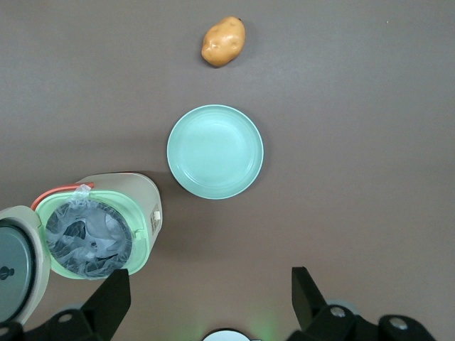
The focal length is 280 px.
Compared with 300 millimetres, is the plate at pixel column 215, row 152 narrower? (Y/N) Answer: Y.
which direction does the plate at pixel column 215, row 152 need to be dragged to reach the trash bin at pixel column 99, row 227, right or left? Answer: Left.
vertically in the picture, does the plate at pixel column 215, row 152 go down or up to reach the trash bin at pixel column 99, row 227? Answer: Down.
